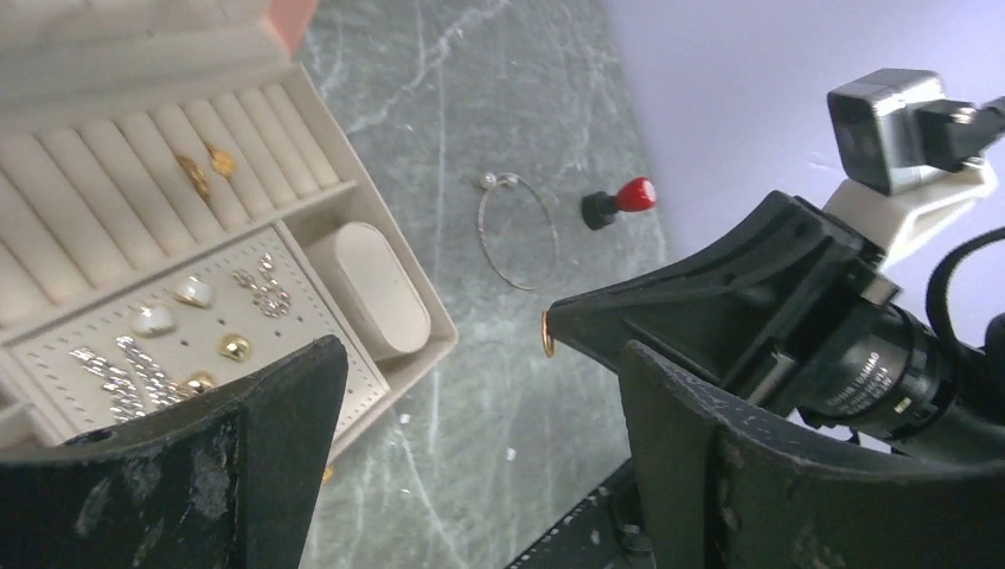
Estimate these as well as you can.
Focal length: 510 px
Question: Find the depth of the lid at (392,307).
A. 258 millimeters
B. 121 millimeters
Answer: A

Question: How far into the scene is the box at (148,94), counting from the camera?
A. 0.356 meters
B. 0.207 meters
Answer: B

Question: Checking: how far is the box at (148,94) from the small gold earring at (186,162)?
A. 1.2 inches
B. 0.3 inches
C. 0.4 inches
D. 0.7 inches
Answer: A

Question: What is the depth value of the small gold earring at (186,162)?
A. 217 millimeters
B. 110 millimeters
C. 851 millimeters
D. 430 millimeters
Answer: A

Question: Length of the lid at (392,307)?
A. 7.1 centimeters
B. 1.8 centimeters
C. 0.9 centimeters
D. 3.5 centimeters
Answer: A

